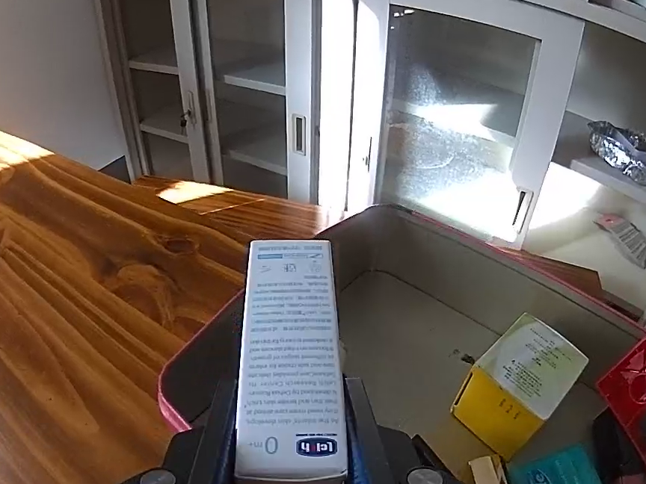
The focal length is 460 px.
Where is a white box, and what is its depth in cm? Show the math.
Location: (290, 417)
Edges: (238, 383), (341, 383)
Size in the image = 341 − 238 = 103 px
Real size ≈ 2.4 cm
Distance = focal length × real size / size in the image = 460 × 2.4 / 103 = 10.7 cm
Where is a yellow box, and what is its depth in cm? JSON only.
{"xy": [531, 367], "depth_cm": 19.2}
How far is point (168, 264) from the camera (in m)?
0.319
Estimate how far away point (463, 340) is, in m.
0.263
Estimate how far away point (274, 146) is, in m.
1.239
